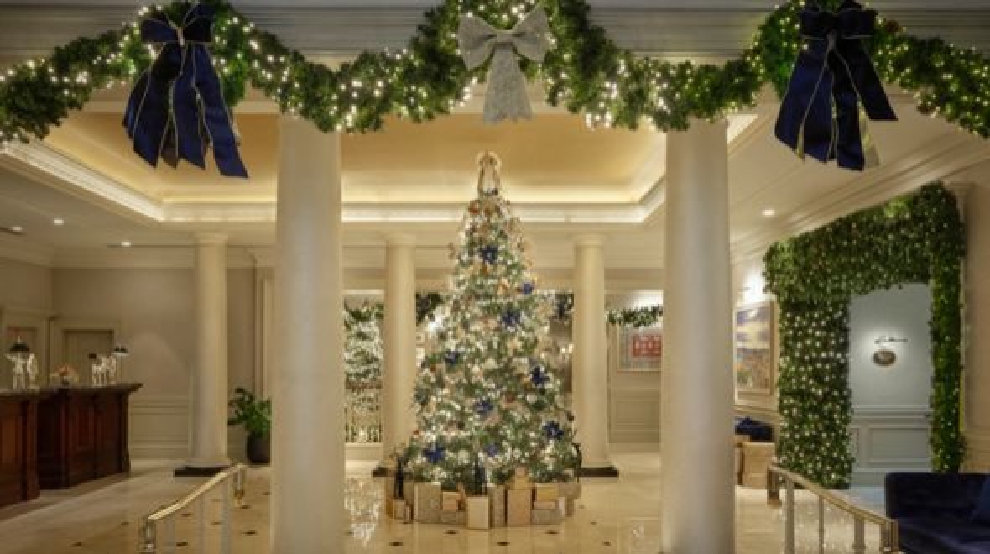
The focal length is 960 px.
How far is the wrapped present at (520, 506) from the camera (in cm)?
969.5
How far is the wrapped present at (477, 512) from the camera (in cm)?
941.4
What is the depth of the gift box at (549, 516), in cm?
981.2
